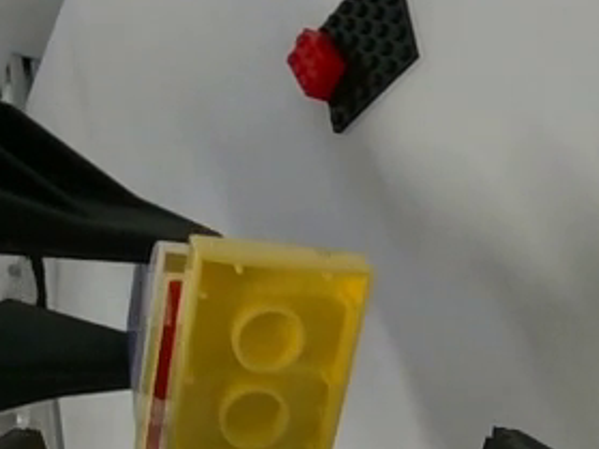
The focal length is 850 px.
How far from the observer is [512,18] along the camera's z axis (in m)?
0.261

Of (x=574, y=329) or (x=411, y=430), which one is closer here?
(x=574, y=329)

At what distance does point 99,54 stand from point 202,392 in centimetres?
48.6

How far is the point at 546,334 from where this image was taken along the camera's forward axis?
0.227 meters

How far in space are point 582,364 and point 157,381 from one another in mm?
112

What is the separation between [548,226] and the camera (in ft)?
0.767

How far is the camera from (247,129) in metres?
0.390

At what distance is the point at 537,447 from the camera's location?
0.129 meters

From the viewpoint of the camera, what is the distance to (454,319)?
258 mm

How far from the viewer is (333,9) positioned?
0.346 m

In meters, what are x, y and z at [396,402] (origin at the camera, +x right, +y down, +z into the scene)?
(0.032, 0.058, 0.273)

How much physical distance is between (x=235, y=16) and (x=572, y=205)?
23.7 centimetres

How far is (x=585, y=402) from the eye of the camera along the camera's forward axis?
0.699ft

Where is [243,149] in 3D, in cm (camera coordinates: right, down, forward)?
(-2.6, -3.3, 39.1)

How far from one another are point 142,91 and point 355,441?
295 mm

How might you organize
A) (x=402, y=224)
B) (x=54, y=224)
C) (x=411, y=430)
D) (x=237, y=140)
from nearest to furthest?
(x=54, y=224) → (x=411, y=430) → (x=402, y=224) → (x=237, y=140)

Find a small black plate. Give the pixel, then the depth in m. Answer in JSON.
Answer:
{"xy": [374, 33], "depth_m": 0.316}

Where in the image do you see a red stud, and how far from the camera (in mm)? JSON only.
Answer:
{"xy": [316, 61], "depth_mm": 326}

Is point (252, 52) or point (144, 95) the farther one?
point (144, 95)
